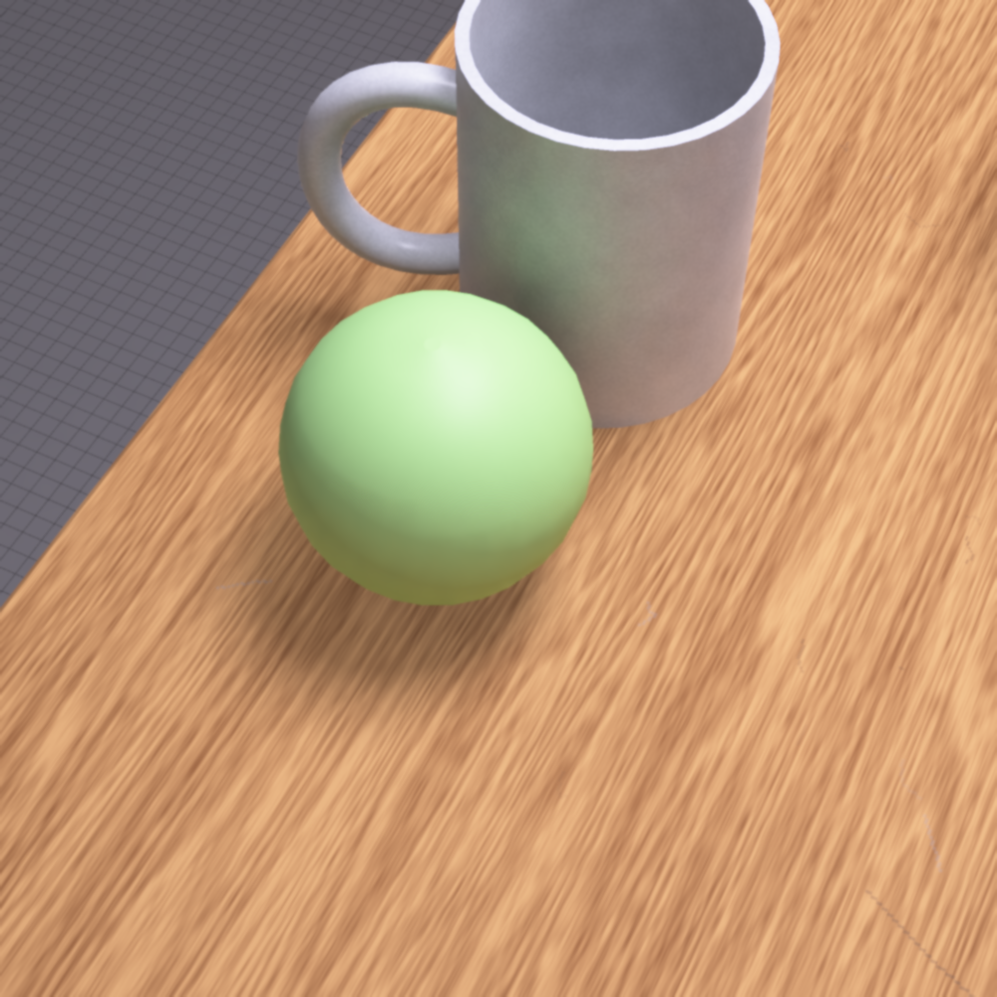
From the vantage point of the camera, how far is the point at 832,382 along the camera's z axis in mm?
474

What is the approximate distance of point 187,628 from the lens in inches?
16.98

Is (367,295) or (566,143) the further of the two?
(367,295)

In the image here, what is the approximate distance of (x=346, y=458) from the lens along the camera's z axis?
1.280 ft

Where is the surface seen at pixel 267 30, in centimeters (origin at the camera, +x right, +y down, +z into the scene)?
(-22.0, -44.5, 186.0)

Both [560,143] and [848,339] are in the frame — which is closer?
[560,143]

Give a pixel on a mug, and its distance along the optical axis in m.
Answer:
(580, 206), 0.408 m

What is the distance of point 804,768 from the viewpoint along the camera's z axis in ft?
1.35

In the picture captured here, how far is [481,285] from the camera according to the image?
449 mm

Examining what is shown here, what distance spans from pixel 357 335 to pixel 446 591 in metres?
0.06

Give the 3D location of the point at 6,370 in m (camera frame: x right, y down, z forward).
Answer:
(-0.404, -0.105, 1.605)

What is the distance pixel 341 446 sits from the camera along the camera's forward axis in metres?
0.39

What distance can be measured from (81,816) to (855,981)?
0.16m

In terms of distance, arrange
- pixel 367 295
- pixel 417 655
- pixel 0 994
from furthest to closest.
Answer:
1. pixel 367 295
2. pixel 417 655
3. pixel 0 994

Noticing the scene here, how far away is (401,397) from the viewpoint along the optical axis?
0.39 meters

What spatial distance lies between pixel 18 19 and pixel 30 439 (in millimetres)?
518

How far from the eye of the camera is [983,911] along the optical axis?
39.2 cm

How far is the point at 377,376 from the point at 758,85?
0.10 m
